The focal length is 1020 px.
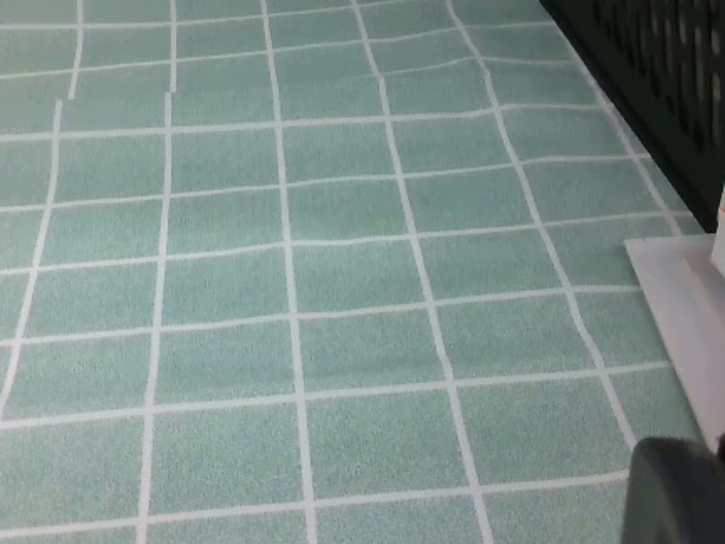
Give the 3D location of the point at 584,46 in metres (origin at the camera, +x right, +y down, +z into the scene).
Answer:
(0.105, -0.107, 0.489)

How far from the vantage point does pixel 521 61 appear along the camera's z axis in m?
0.49

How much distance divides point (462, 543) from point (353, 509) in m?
0.03

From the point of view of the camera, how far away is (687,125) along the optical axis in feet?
1.30

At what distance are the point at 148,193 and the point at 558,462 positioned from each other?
0.20 metres

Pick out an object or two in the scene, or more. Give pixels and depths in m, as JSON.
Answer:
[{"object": "green grid cloth", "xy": [245, 277], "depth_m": 0.381}]

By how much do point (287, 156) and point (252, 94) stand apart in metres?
0.06

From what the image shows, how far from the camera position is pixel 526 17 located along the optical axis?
531 millimetres

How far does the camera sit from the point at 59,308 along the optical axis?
0.37m

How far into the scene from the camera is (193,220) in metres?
0.41

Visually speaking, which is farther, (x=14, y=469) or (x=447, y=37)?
(x=447, y=37)

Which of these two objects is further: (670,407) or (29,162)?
(29,162)

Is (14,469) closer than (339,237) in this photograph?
Yes

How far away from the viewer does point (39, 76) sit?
50.4 cm

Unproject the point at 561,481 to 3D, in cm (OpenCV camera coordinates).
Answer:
(5.9, 6.2, 30.9)

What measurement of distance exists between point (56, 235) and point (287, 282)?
9.8 centimetres

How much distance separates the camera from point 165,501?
12.08 inches

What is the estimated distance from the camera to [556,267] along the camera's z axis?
381mm
